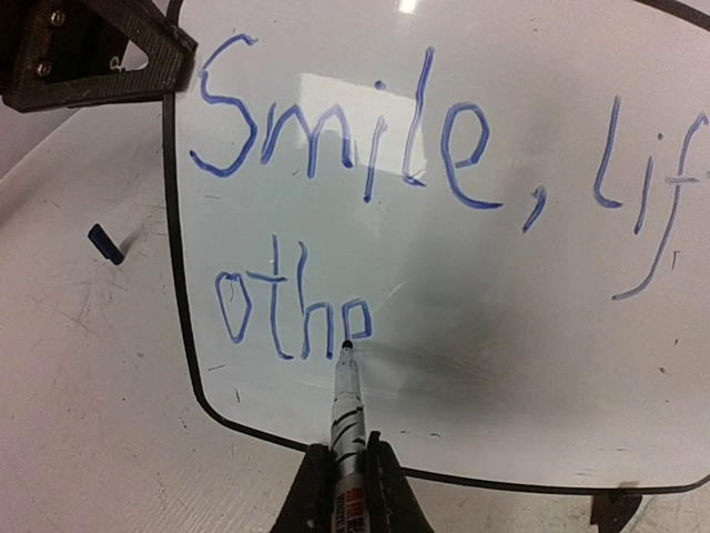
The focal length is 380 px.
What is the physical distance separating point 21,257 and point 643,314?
484mm

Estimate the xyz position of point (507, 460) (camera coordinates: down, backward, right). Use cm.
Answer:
(8.8, -14.9, 7.3)

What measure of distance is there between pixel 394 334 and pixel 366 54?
0.317ft

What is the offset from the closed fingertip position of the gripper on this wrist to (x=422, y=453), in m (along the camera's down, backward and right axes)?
(0.034, -0.065, 0.032)

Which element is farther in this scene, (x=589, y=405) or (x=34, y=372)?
(x=34, y=372)

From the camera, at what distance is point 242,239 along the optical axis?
0.139 m

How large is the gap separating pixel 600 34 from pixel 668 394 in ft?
0.469

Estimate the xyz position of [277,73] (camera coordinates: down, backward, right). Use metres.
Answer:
(-0.063, -0.113, -0.023)

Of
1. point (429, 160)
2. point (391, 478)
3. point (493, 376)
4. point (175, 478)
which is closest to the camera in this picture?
point (391, 478)

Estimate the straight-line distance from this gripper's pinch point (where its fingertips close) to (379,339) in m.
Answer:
0.054

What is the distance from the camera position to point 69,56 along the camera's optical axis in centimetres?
11.2

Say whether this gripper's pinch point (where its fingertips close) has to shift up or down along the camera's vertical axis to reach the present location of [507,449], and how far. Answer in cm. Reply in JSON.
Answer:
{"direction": "down", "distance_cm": 2.9}

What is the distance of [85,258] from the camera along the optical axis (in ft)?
0.940

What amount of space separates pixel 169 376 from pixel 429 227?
19.3cm

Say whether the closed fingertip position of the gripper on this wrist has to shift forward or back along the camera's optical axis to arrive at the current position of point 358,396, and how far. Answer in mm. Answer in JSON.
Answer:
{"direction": "forward", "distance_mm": 18}

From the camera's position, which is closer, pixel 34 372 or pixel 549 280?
pixel 549 280

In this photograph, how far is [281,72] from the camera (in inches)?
4.43

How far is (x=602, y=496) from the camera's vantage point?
14.9 cm

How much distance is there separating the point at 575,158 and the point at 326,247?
8.8 cm

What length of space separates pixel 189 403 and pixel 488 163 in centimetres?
20.9

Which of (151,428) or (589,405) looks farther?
(151,428)

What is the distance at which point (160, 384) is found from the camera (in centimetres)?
22.0

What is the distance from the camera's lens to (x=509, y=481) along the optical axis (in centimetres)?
15.3

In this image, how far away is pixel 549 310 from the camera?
0.119m

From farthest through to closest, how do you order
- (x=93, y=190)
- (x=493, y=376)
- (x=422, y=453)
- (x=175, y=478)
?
(x=93, y=190)
(x=175, y=478)
(x=422, y=453)
(x=493, y=376)

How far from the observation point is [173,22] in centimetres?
11.1

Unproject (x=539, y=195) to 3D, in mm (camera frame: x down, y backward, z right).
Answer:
(-22, -107, 60)
